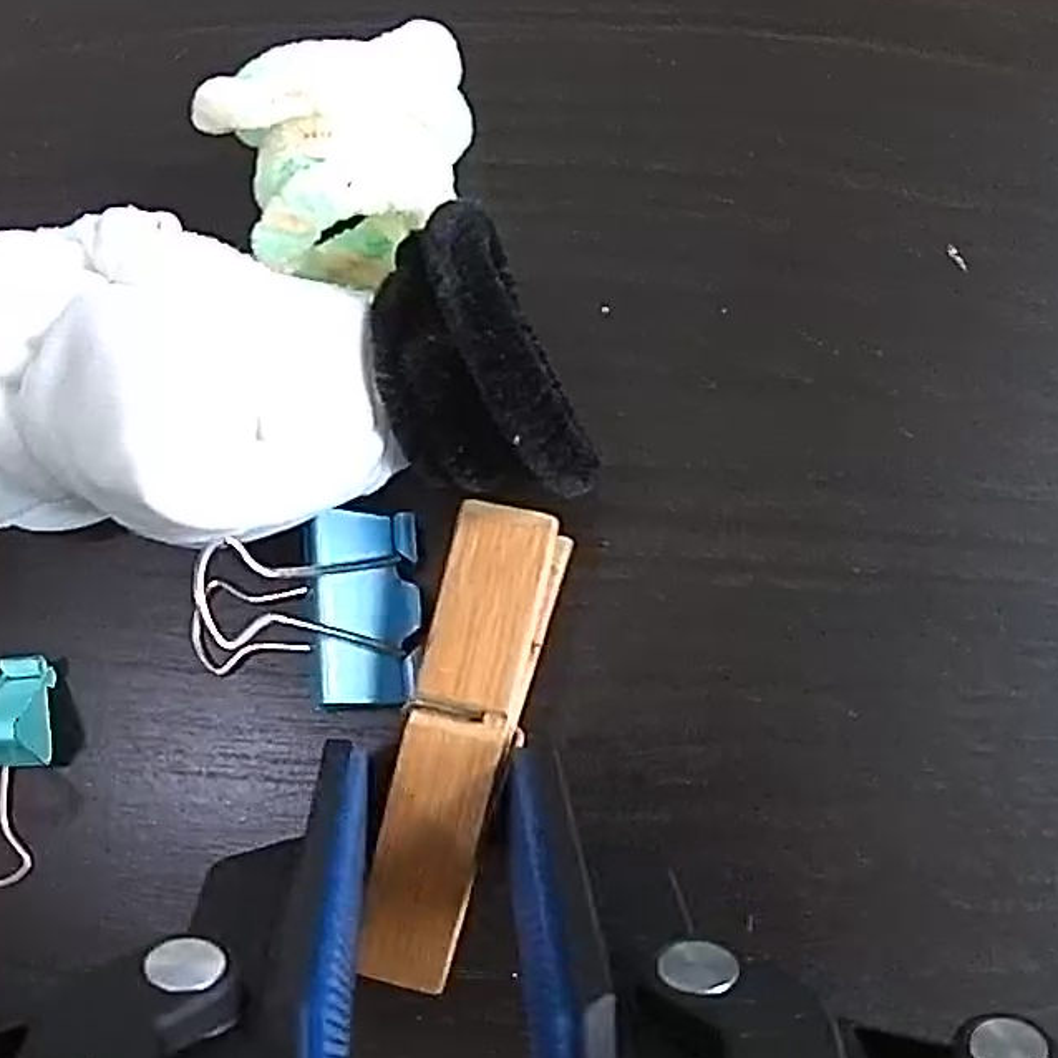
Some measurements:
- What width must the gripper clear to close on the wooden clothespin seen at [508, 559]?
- 1.2 centimeters
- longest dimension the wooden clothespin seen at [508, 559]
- 6.1 centimeters
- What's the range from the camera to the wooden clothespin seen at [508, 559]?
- 12.4 centimeters
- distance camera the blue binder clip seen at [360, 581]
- 13.0 centimeters
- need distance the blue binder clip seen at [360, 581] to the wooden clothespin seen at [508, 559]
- 2.0 centimeters
